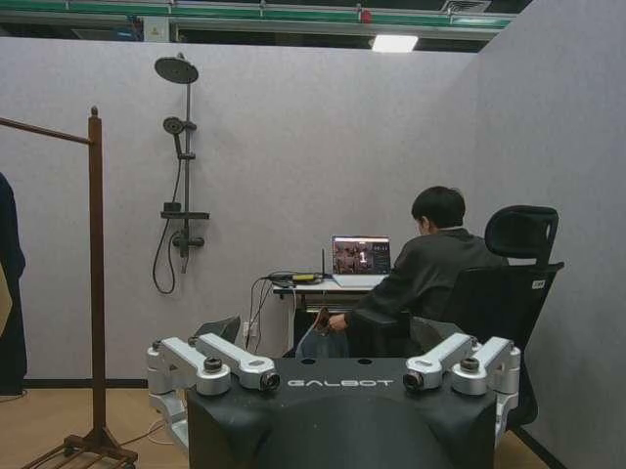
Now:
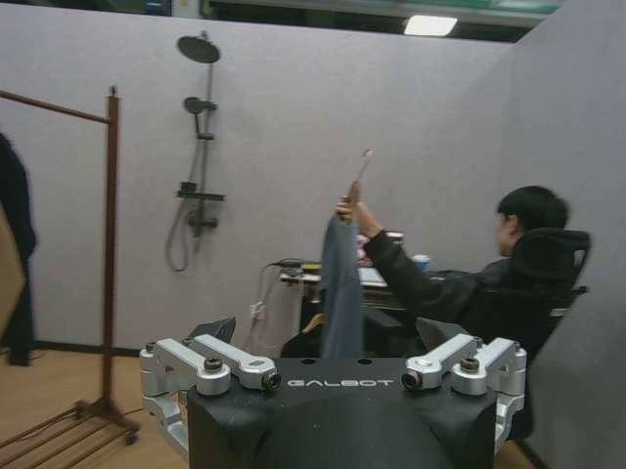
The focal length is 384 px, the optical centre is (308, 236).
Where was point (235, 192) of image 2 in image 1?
[220, 210]
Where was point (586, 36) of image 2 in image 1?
[543, 41]
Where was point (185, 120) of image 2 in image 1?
[165, 141]
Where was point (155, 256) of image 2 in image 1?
[141, 280]
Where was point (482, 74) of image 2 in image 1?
[450, 82]
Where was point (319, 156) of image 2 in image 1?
[301, 169]
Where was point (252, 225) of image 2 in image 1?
[239, 241]
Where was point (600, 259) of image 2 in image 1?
[579, 244]
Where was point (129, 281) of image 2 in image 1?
[115, 308]
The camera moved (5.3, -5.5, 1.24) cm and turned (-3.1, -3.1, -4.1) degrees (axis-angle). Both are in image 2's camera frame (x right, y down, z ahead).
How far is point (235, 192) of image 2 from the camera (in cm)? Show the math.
Same point in image 1: (220, 210)
Lens distortion: small
With the camera's turn undone = (220, 210) rotated by (3.1, 3.1, 4.1) degrees = (244, 184)
Disparity in x = 244 - 235 = 9 px, too small to triangulate
Estimated depth: about 237.5 cm
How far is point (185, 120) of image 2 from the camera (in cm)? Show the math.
Same point in image 1: (165, 141)
Lens distortion: small
With the camera's turn undone = (165, 141) rotated by (3.1, 3.1, 4.1) degrees = (194, 111)
Disparity in x = 194 - 185 = 9 px, too small to triangulate
Estimated depth: about 234.3 cm
